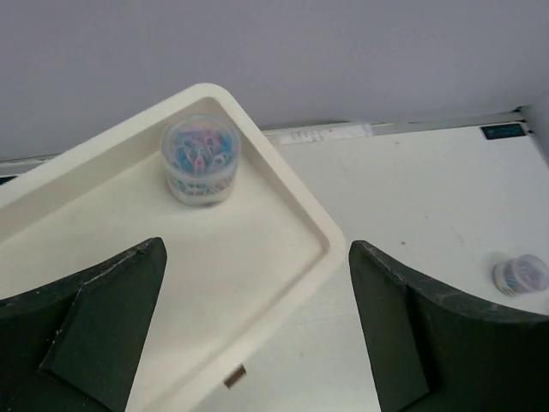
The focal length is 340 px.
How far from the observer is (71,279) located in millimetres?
97

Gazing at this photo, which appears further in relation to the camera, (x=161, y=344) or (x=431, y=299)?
(x=161, y=344)

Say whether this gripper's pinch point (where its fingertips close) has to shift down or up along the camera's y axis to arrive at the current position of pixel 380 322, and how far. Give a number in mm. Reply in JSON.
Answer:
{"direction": "down", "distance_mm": 20}

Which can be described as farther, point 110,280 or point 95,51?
point 95,51

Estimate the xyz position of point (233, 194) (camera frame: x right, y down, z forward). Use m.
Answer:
(-0.030, -0.013, 0.293)

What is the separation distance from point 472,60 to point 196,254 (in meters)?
0.589

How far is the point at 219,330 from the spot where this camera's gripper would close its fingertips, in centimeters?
12.7

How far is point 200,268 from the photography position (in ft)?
0.867

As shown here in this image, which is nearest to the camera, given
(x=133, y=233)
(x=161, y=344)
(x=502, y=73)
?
(x=161, y=344)

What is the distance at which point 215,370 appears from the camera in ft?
0.751

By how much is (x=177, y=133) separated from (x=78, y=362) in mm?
193

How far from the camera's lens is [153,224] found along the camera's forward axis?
27.1 cm

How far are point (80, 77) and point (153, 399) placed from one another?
15.99 inches

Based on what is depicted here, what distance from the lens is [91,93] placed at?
46.7cm

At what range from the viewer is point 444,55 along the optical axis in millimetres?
549

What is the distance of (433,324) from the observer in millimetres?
74

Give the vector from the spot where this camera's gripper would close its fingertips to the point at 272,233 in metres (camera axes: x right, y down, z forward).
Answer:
(0.009, 0.004, 0.135)

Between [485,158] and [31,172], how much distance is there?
75.3 centimetres

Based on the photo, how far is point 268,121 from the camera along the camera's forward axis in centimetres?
61.4

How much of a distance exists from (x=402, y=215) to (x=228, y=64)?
382 millimetres

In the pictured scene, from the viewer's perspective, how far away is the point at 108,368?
9.9 cm

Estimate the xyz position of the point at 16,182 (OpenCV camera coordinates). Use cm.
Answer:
(-17.4, -1.9, 23.0)

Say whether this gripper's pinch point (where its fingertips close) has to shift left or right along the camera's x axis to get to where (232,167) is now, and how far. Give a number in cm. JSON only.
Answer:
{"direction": "left", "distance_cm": 2.1}

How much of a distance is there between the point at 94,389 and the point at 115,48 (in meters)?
0.427

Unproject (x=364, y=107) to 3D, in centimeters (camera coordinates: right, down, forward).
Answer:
(18.3, -19.2, 63.6)

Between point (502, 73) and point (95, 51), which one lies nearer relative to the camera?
point (95, 51)

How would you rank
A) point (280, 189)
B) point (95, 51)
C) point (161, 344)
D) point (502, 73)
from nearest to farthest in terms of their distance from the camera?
1. point (161, 344)
2. point (280, 189)
3. point (95, 51)
4. point (502, 73)
